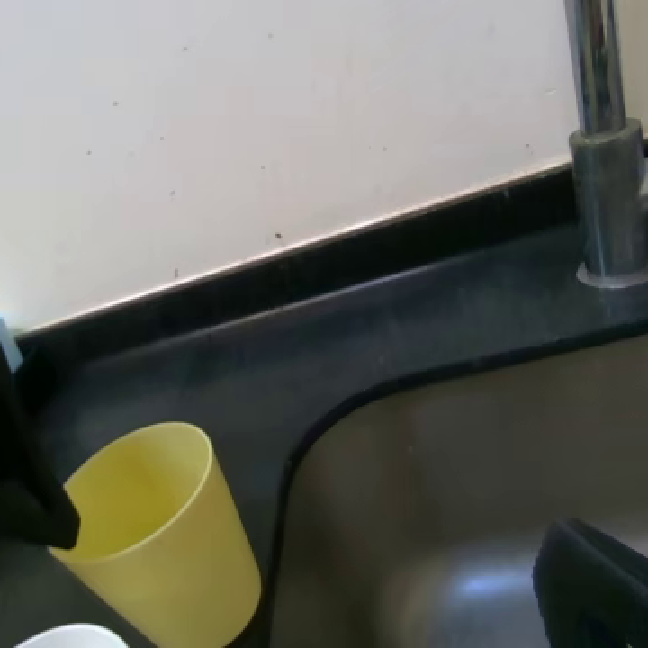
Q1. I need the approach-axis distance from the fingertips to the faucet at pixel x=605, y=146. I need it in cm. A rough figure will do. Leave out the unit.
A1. 27

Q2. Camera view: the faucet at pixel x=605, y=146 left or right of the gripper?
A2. right

